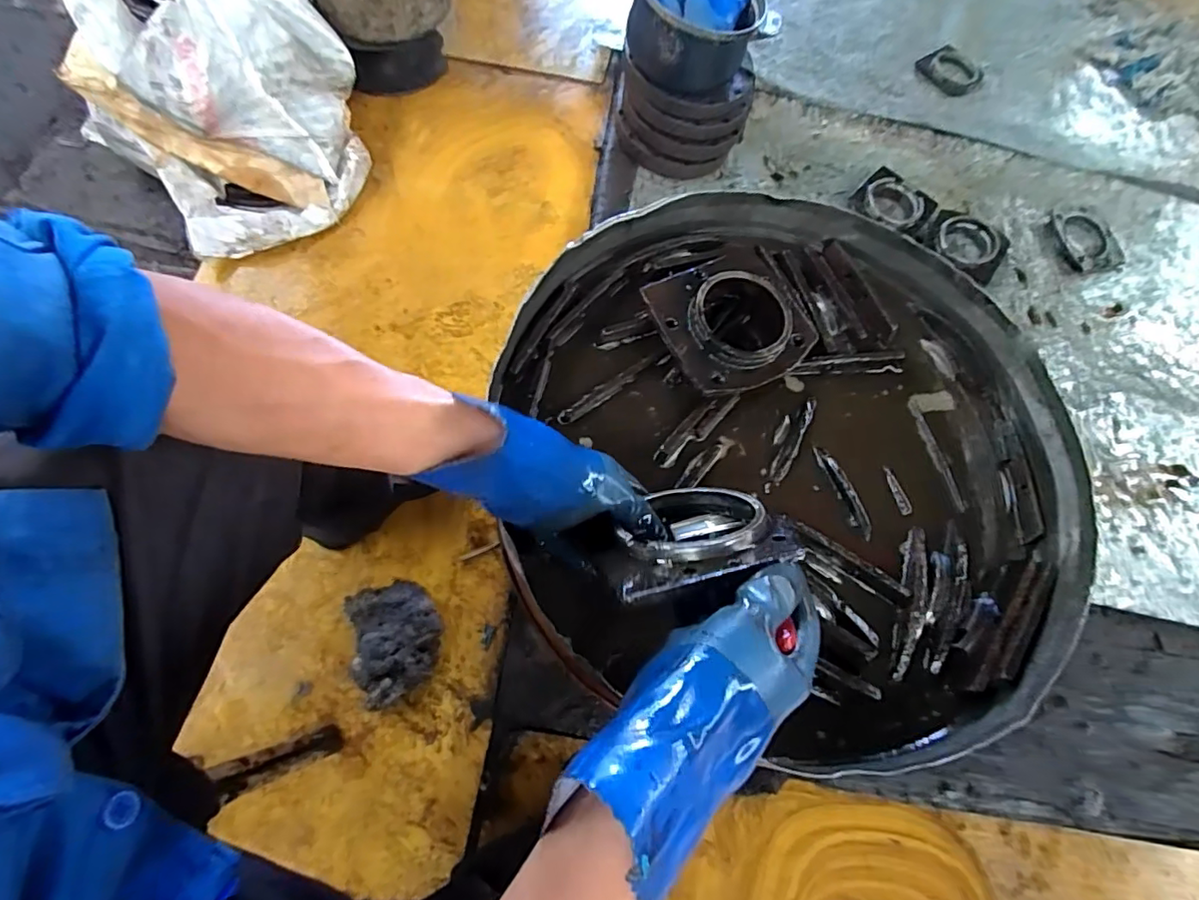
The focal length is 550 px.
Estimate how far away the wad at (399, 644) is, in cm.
78.6
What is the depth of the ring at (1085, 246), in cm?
121.8
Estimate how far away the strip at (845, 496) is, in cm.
57.1
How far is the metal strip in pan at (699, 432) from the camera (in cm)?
57.5
